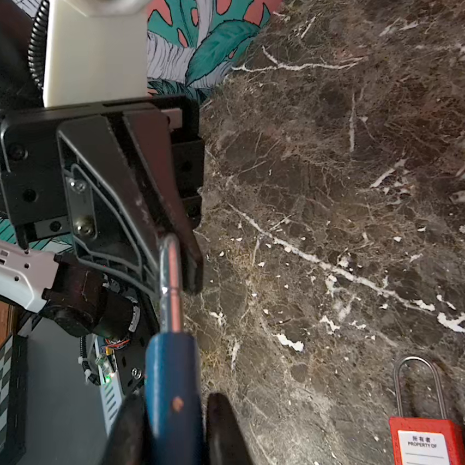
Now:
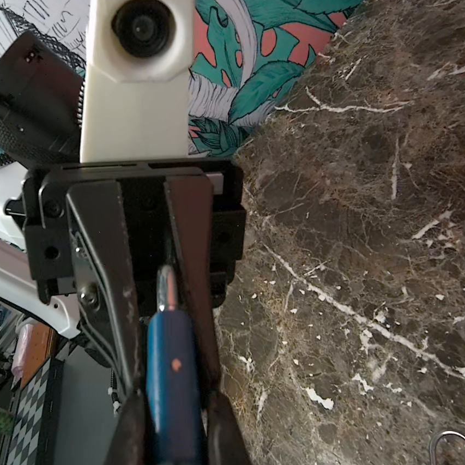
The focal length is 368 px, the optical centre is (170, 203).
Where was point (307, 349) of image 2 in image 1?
[276, 299]
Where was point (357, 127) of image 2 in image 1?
[315, 84]
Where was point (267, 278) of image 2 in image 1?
[234, 236]
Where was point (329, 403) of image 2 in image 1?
[299, 346]
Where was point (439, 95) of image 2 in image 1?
[391, 50]
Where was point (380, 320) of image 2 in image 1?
[343, 265]
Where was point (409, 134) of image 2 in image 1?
[364, 89]
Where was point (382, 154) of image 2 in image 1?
[339, 109]
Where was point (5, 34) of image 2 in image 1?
out of view
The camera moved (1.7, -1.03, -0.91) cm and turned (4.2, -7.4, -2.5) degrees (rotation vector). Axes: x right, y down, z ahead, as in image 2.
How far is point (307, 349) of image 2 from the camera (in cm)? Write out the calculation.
Match in image 1: (276, 299)
Lens distortion: small, but non-square pixels can throw off triangulation
Estimated depth ~ 37.9 cm
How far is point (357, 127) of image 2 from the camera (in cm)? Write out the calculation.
Match in image 1: (315, 84)
Lens distortion: small, but non-square pixels can throw off triangulation
Estimated depth ~ 49.8 cm
